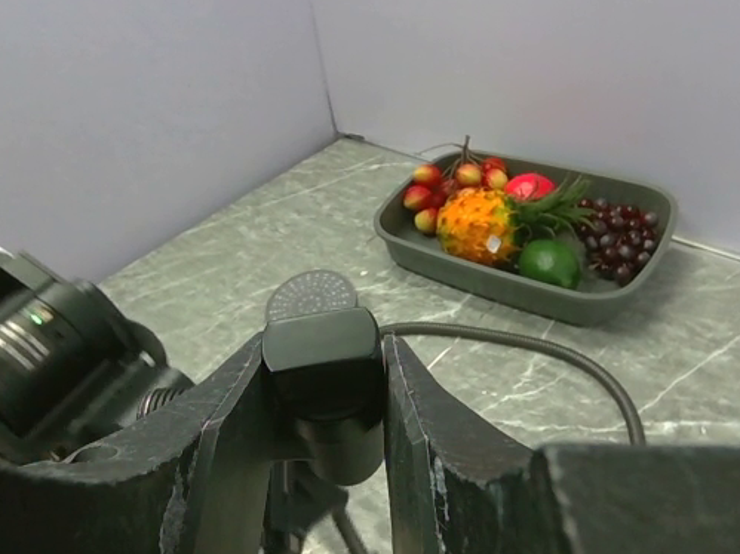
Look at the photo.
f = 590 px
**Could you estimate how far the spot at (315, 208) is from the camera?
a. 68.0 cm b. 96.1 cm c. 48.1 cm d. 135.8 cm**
b

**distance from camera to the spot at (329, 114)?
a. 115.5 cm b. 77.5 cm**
a

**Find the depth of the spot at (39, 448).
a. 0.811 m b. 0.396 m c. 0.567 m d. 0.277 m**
d

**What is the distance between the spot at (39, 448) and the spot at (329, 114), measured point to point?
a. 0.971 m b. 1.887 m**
a

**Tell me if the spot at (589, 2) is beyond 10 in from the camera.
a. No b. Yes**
b

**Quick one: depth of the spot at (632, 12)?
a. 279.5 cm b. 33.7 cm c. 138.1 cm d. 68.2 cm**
d

